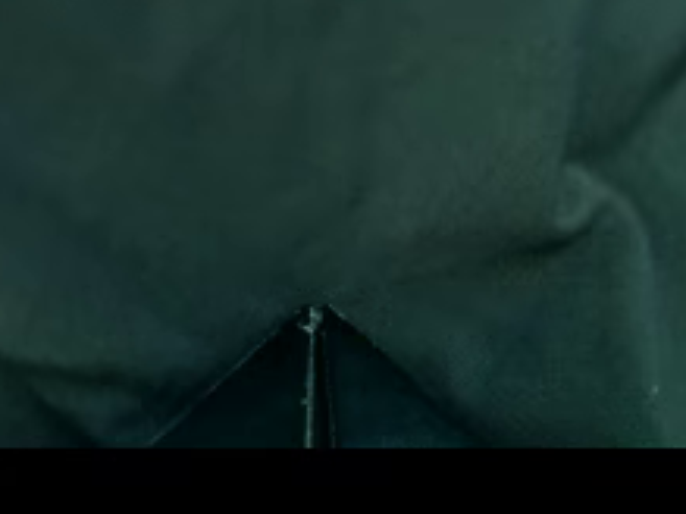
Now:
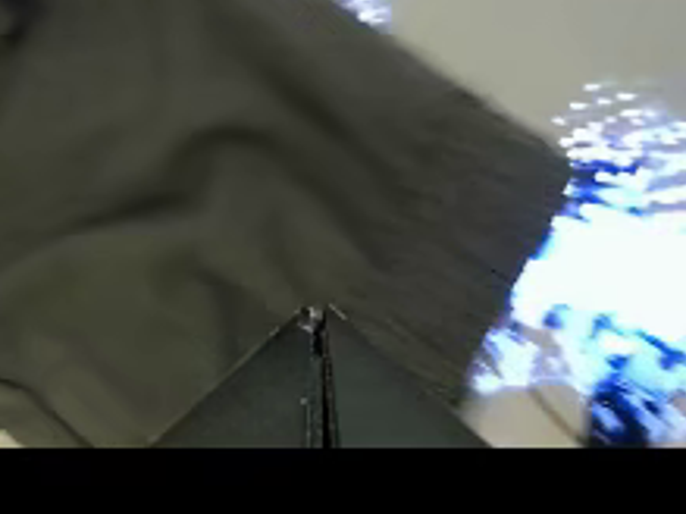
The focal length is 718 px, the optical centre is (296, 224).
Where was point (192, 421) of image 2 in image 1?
on the gripper
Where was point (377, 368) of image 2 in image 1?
on the gripper
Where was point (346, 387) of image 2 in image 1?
on the gripper
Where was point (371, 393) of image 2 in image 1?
on the gripper
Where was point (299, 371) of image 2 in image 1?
on the gripper
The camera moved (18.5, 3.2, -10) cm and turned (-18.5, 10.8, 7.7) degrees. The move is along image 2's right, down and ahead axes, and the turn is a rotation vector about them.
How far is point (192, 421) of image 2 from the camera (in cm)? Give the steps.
Same point in image 1: it moves with the camera, so can't triangulate
Depth by eye ≈ 13.1 cm
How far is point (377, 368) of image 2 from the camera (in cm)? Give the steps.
Same point in image 1: it moves with the camera, so can't triangulate
Depth by eye ≈ 15.6 cm
